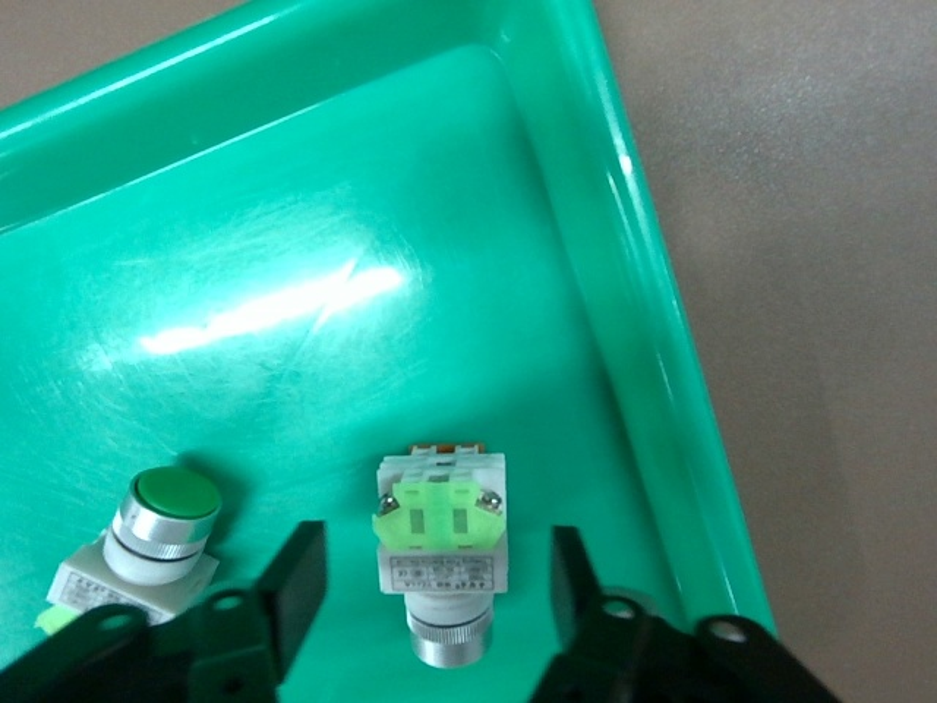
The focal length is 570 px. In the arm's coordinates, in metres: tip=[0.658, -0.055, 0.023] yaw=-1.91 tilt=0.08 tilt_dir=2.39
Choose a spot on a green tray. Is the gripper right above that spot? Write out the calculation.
Green tray: at (644, 293)
Where the gripper would land: (437, 572)
Offset right in the image: about 0.057 m
Offset up in the image: about 0.078 m
Image right, in the arm's axes = (cos(yaw), sin(yaw)) = (cos(-1.91), sin(-1.91)) = (-0.333, -0.943)
Image up, in the arm's axes = (-sin(yaw), cos(yaw)) = (0.943, -0.333)
Move = offset right * image right + offset up * image up = 0.057 * (-0.333, -0.943) + 0.078 * (0.943, -0.333) = (0.055, -0.080) m
Goal = tip + move = (0.658, -0.055) + (0.055, -0.080) = (0.713, -0.135) m
Length of the move = sqrt(0.055^2 + (-0.080)^2) = 0.097 m
Lined up (within 0.02 m)? 0.097 >= 0.02, so no
